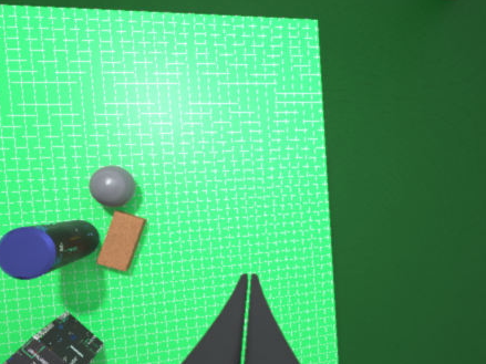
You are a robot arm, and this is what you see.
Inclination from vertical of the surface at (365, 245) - 90°
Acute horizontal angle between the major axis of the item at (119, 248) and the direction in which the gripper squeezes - 71°
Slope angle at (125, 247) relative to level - 1°
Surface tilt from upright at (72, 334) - 0°
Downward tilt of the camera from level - 82°
